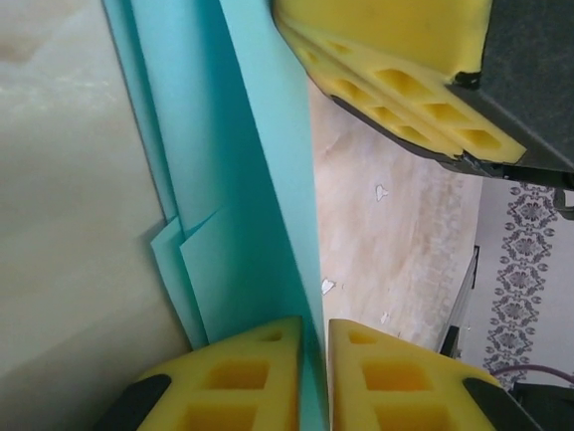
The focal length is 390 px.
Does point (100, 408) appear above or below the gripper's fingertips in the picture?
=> Below
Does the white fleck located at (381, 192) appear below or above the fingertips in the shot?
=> Above
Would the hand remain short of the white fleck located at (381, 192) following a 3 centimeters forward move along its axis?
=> Yes
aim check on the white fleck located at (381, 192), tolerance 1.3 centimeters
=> No
